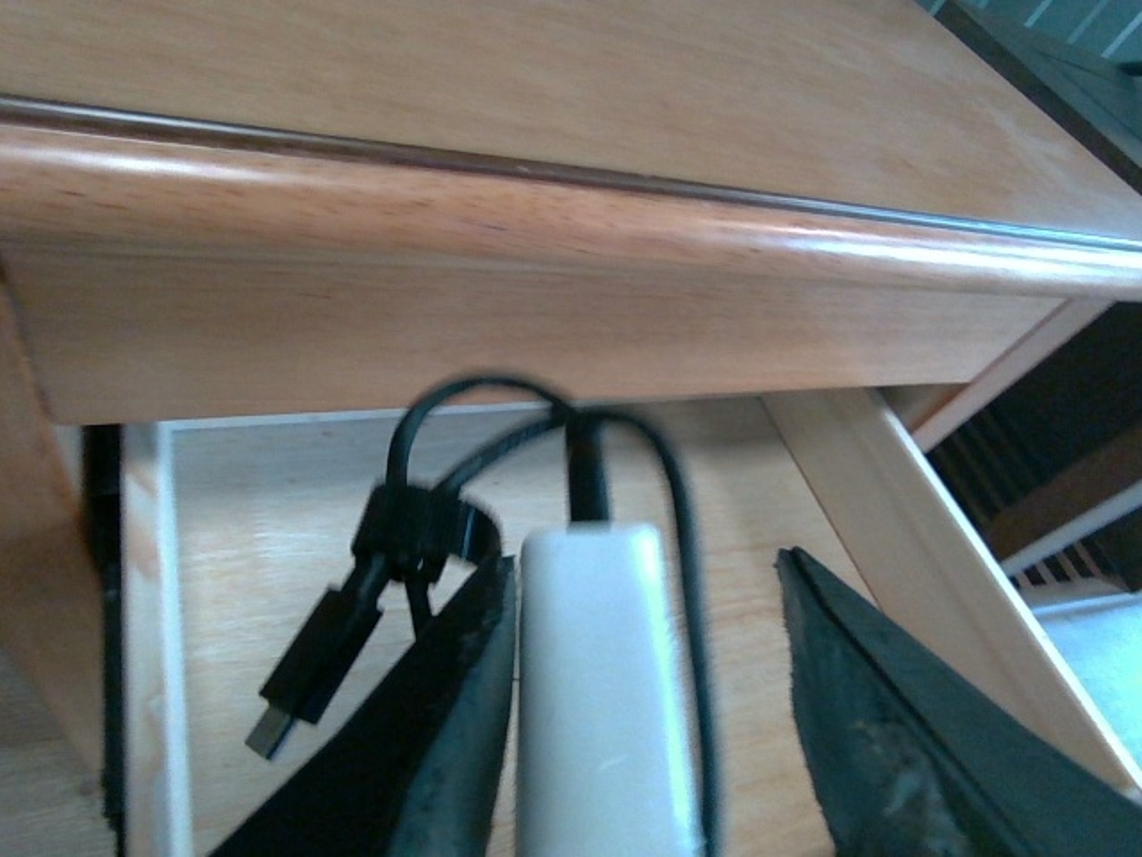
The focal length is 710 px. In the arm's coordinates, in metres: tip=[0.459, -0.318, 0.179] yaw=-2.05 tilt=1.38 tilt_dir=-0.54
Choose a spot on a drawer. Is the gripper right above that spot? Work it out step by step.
Drawer: at (243, 507)
Going straight down, the gripper lands at: (642, 568)
Error right in the image ≈ -0.089 m
Error up in the image ≈ 0.133 m
Image right, in the arm's axes = (cos(yaw), sin(yaw)) = (cos(-2.05), sin(-2.05)) = (-0.461, -0.887)
Image up, in the arm's axes = (-sin(yaw), cos(yaw)) = (0.887, -0.461)
Move = error right · image right + error up · image up = -0.089 · (-0.461, -0.887) + 0.133 · (0.887, -0.461) = (0.159, 0.018) m
Target = tip + move = (0.459, -0.318) + (0.159, 0.018) = (0.618, -0.300) m
Length of the move = √(0.159² + 0.018²) = 0.160 m
Lined up (within 0.02 m)? 0.160 ≥ 0.02, so no
